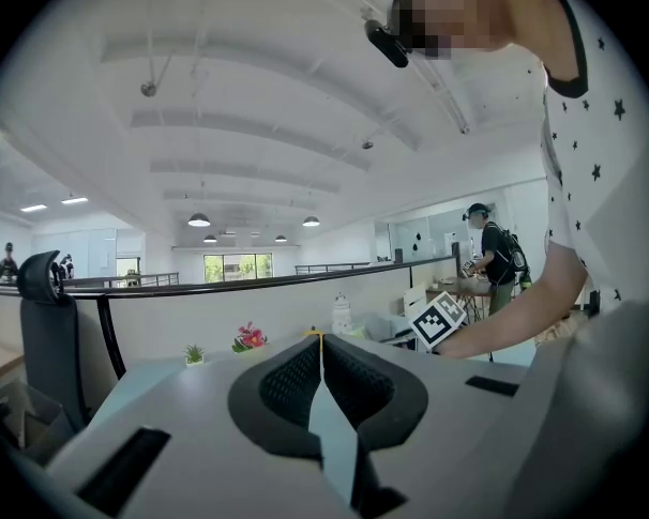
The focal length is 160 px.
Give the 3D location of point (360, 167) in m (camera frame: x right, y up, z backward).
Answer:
(0.981, 2.472, -3.931)

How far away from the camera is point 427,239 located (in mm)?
4621

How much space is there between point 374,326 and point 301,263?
20.348 ft

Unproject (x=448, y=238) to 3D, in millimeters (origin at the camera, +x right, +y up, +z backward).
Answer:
(3672, 611, -4129)

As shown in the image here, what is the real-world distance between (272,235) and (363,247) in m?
3.582

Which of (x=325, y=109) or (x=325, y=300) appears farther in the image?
(x=325, y=109)

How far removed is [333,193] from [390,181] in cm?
203.0

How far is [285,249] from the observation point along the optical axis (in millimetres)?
6035

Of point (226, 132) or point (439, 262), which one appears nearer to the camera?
point (439, 262)

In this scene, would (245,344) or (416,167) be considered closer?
(245,344)

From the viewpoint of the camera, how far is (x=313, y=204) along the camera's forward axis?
237.36 inches

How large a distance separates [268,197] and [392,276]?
16.533ft

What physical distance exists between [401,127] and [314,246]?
4803 millimetres

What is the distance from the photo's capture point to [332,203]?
5.558 metres

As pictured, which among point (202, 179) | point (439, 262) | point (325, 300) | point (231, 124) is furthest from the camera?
point (202, 179)

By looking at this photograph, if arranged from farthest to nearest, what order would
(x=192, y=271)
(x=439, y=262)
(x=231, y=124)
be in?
(x=192, y=271) > (x=231, y=124) > (x=439, y=262)

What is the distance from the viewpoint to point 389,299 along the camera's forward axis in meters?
1.072

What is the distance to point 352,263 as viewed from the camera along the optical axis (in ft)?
17.005

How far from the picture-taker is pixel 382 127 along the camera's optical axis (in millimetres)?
2237

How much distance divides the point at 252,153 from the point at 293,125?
1181 millimetres

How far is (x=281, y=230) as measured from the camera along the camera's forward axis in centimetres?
643.4

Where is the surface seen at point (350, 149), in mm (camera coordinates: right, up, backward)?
(608, 2472, -3169)

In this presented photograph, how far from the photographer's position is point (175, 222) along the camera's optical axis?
446.9 centimetres
